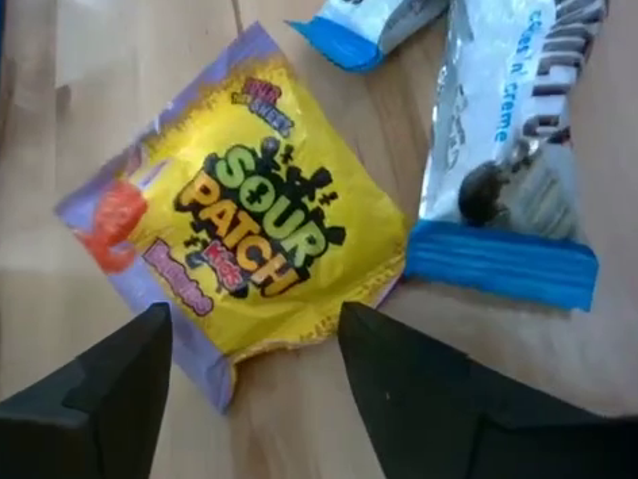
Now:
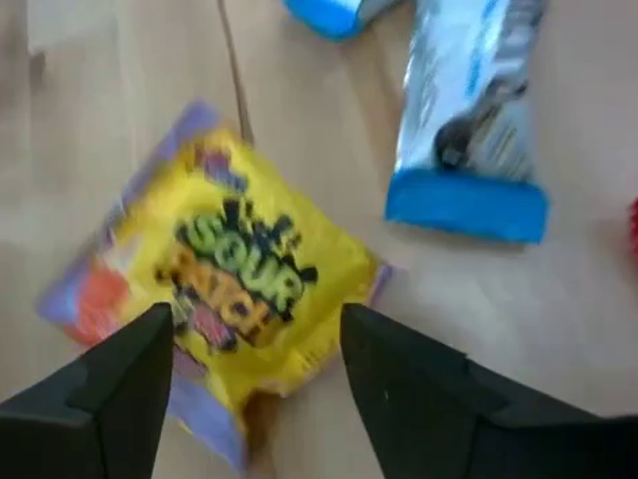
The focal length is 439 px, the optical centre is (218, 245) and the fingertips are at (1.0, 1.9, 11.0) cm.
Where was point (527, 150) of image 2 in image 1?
[572, 202]
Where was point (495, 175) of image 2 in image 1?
[532, 231]
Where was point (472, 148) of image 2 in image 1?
[504, 200]
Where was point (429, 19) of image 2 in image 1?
[461, 45]
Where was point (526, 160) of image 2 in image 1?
[570, 213]
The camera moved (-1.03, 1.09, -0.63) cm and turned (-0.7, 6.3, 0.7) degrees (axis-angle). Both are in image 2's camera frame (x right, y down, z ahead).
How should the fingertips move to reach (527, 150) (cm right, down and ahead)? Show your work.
In image 1: (572, 202)
Lens distortion: small
Without the rotation = (572, 202) rotated by (0.7, -6.3, -0.7) degrees = (498, 196)
Disparity in y = 196 - 150 = 46 px
Pixels from centre = 196 - 245 = -49 px
Depth = (focal length · move down - pixels from centre · move ahead) / disparity = (439 · 1.09 - (-49) · (-0.63)) / 46 = (478.51 - 30.87) / 46 = 447.64 / 46 = 9.7 cm
Right of the camera = (x - centre x) · depth / focal length = (527 - 218) · 9.7 / 439 = 6.8 cm
Down from the camera = (y - centre y) · depth / focal length = (150 - 245) · 9.7 / 439 = -2.1 cm
Offset = (right, down, depth) - fingertips = (6.8, -2.1, 9.7) - (1.0, 1.9, 11.0) = (5.8, -4.0, -1.3) cm
If I closed now, would that point be between the fingertips? no
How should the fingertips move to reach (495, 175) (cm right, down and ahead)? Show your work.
In image 1: (532, 231)
Lens distortion: small
Without the rotation = (532, 231) rotated by (0.7, -6.3, -0.7) degrees = (464, 223)
Disparity in y = 223 - 175 = 48 px
Pixels from centre = 223 - 245 = -22 px
Depth = (focal length · move down - pixels from centre · move ahead) / disparity = (439 · 1.09 - (-22) · (-0.63)) / 48 = (478.51 - 13.86) / 48 = 464.65 / 48 = 9.7 cm
Right of the camera = (x - centre x) · depth / focal length = (495 - 218) · 9.7 / 439 = 6.1 cm
Down from the camera = (y - centre y) · depth / focal length = (175 - 245) · 9.7 / 439 = -1.5 cm
Offset = (right, down, depth) - fingertips = (6.1, -1.5, 9.7) - (1.0, 1.9, 11.0) = (5.1, -3.4, -1.3) cm
If I closed now, would that point be between the fingertips? no
